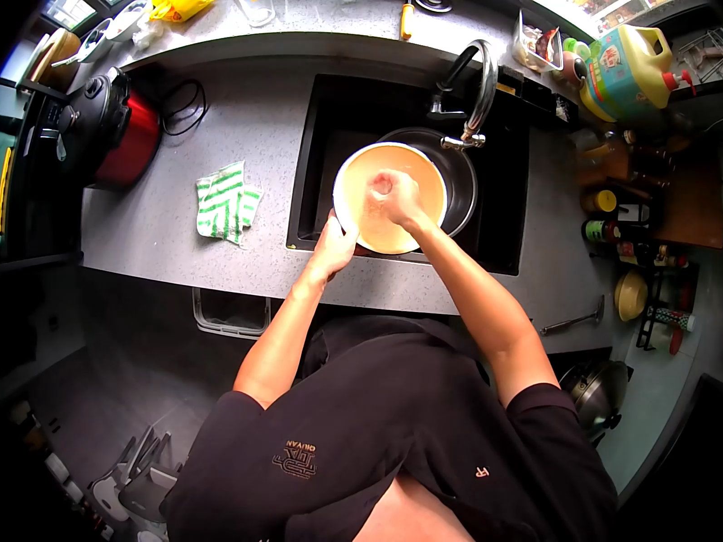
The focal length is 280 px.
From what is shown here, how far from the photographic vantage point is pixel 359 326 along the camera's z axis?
1.870ft

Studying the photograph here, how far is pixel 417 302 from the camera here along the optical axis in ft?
2.182

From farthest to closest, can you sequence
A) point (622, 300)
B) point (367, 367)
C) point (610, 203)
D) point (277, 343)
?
point (622, 300)
point (610, 203)
point (277, 343)
point (367, 367)

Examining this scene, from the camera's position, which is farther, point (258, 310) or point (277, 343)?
point (258, 310)

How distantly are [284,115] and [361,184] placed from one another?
0.294 metres

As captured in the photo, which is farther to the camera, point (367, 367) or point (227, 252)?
point (227, 252)

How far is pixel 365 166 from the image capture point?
20.80 inches

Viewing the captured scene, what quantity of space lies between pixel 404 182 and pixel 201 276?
0.538 m

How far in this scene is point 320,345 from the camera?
0.514m

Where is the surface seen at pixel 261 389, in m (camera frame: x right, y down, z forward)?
(-0.155, 0.180, 0.379)

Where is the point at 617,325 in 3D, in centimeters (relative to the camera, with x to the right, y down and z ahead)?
(100.3, 21.6, 73.0)

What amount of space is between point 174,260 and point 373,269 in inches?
20.47

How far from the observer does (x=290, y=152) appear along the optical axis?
1.964 feet

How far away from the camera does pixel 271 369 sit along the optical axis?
0.395 metres

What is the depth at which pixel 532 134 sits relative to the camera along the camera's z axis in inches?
23.95

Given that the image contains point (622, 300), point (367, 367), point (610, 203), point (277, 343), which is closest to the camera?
point (367, 367)

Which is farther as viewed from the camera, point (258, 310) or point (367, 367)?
point (258, 310)

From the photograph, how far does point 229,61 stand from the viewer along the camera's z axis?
1.706 ft

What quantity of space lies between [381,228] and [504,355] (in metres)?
0.323

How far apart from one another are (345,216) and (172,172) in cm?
51.1

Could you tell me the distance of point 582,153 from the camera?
1.811ft

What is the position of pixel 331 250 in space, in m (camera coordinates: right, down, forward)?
(-0.050, -0.034, 0.464)

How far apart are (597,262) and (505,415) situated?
816 mm
